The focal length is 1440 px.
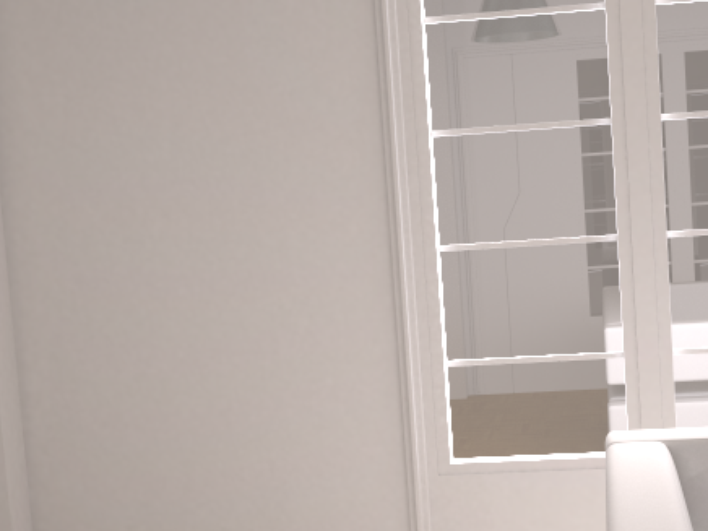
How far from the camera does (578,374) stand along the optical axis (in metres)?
5.05

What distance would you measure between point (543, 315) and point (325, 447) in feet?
3.00

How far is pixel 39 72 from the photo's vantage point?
17.3 feet

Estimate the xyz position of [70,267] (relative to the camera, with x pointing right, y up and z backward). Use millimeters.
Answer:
(-1028, -8, -5292)

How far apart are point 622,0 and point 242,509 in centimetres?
225

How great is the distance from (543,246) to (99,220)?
1.60 metres

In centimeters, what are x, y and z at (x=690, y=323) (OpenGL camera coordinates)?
(118, -20, -498)

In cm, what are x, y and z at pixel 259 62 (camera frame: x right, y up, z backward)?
(-33, 71, -513)

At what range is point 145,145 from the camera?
522cm

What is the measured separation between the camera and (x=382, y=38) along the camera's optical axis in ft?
16.5

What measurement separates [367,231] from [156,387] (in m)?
0.97

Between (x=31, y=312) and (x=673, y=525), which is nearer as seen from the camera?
(x=673, y=525)

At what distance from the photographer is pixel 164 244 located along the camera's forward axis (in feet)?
17.2

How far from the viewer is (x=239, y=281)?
17.0ft

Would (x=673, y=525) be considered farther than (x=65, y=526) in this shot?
No

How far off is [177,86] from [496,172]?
1.17 m

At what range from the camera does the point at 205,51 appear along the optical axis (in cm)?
516

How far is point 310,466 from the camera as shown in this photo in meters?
5.18

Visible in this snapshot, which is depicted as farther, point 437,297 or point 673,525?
point 437,297

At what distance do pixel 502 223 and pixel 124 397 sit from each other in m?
1.52

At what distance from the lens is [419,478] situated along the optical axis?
5099 mm
